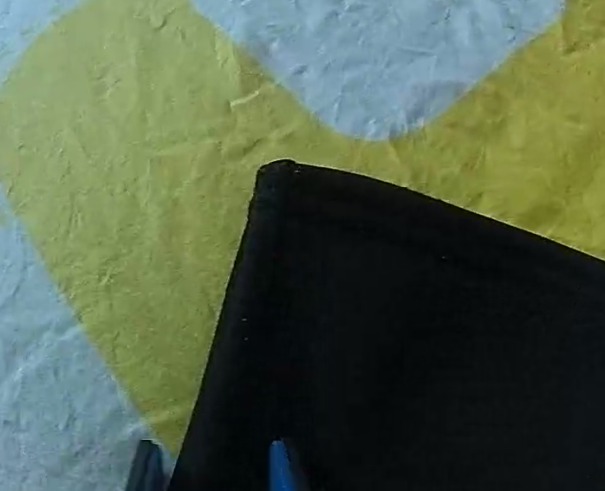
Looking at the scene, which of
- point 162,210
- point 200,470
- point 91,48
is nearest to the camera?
point 200,470

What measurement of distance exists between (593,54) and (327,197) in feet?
0.369

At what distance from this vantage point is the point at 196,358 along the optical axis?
0.377 ft

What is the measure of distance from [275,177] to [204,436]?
0.063 meters

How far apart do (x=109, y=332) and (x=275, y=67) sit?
8.7 cm

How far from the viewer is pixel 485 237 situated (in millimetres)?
122

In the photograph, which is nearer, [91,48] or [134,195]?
[134,195]

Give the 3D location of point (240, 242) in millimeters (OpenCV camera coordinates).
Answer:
(-15, -1, 125)

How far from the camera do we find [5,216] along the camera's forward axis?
0.429ft

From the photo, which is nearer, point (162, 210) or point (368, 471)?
point (368, 471)

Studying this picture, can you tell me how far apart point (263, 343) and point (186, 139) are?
60mm

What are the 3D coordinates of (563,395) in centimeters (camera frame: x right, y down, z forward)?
(6.1, 3.2, 10.8)

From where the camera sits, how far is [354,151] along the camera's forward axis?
135mm

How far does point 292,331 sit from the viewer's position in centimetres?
11.5

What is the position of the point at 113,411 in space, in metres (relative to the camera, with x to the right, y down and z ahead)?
(-0.042, 0.037, 0.110)

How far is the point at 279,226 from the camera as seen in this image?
124 millimetres

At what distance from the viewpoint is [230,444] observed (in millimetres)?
104

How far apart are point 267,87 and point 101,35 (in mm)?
61

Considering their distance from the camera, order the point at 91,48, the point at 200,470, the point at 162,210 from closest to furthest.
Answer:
the point at 200,470
the point at 162,210
the point at 91,48

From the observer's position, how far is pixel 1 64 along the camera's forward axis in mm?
155

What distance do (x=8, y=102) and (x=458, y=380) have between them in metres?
0.153

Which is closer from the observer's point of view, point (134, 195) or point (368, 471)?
point (368, 471)

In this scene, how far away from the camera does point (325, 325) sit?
0.115 metres
